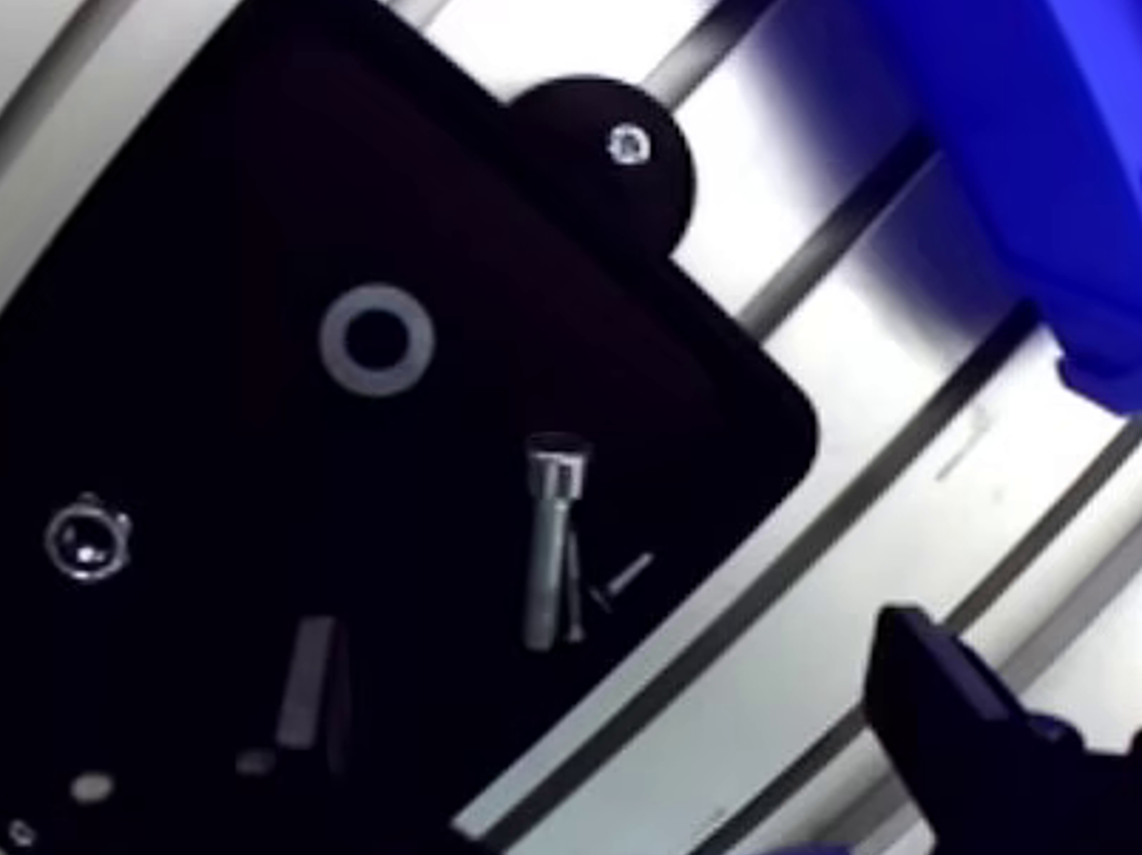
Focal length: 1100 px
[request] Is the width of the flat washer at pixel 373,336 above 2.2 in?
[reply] No
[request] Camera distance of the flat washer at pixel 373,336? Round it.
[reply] About 22 cm
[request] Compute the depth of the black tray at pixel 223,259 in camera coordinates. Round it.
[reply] About 21 cm
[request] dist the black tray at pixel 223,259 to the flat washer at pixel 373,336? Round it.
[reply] About 3 cm
